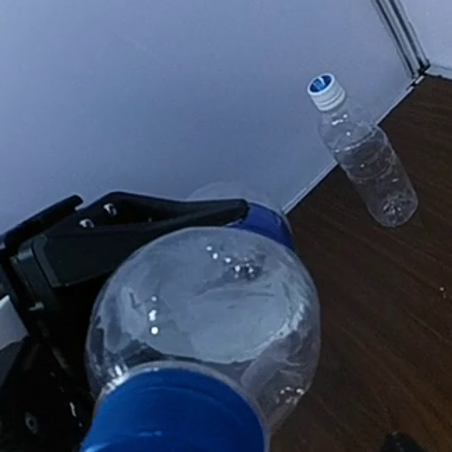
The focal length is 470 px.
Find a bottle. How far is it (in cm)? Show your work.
Pixel: (358, 143)
Endpoints: (338, 164), (385, 134)
Size in pixels = √((385 − 338)² + (164 − 134)²) = 56 px
True size ≈ 5.9 cm
Depth = focal length × true size / size in pixels = 470 × 5.9 / 56 = 49.5 cm
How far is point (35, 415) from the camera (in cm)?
12.4
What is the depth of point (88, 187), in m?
0.61
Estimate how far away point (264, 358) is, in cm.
9.8
